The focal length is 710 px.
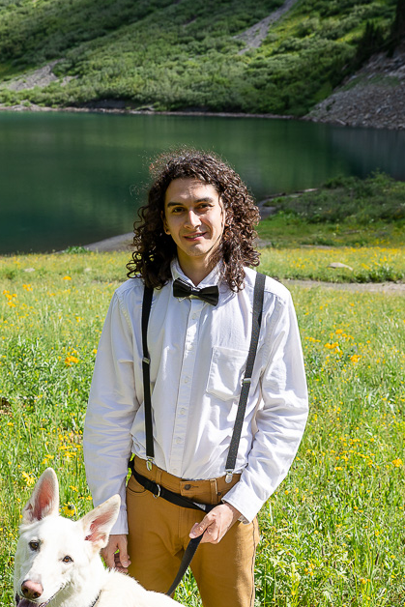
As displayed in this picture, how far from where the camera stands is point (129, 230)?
37.5m

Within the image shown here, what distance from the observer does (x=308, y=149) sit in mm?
63599

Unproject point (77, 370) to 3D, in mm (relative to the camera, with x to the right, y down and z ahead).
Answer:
(-1517, 810, 8541)

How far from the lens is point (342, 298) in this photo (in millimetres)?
17987

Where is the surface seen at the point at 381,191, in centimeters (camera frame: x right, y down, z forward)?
(913, -555, 3952)

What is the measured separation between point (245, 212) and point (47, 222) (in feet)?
120

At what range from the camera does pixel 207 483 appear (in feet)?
11.3

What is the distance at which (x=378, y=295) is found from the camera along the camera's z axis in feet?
61.5

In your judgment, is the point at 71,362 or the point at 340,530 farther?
the point at 71,362

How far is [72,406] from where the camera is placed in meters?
7.31

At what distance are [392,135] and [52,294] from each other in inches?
2477

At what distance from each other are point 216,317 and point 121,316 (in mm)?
486

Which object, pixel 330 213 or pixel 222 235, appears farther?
pixel 330 213

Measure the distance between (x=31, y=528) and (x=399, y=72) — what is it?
91.9m

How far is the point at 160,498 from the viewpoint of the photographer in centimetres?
351

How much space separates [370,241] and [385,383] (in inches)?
850

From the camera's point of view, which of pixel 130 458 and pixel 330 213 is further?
pixel 330 213

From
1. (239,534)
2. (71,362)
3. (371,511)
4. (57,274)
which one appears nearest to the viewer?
(239,534)

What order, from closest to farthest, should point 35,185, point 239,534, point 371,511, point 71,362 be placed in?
point 239,534, point 371,511, point 71,362, point 35,185

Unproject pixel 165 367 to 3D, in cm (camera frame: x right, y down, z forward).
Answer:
(-18, 31, 340)

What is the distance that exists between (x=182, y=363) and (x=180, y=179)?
89 centimetres

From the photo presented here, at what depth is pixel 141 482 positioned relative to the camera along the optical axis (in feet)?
11.8

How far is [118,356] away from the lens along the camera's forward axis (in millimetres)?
3548
